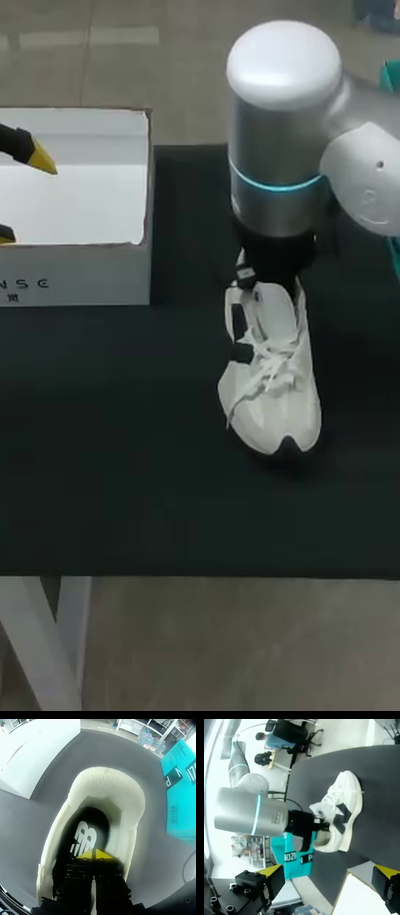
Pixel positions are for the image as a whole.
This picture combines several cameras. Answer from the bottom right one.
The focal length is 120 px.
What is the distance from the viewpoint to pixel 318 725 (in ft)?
7.232

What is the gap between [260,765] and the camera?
2912 mm

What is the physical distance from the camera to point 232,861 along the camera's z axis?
3291mm

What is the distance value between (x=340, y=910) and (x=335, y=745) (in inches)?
77.80

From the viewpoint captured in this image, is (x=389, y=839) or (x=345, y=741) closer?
(x=389, y=839)

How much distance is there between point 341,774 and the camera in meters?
0.383

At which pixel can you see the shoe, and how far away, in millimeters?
(343,802), 364 millimeters

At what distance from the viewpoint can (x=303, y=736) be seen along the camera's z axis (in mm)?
1979

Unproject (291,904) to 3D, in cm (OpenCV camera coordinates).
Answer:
(-37.4, 213.0, 250.7)

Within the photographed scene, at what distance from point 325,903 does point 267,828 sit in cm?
218.3

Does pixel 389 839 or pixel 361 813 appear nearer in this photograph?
pixel 389 839

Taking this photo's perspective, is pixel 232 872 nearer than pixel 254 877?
No

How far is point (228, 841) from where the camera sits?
123.34 inches

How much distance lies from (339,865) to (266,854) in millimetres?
3540

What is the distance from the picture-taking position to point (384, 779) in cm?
28.2

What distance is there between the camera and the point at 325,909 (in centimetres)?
176.3

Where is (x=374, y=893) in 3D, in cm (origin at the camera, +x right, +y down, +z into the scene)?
(14.9, 17.1, 19.6)

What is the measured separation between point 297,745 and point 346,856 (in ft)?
7.967
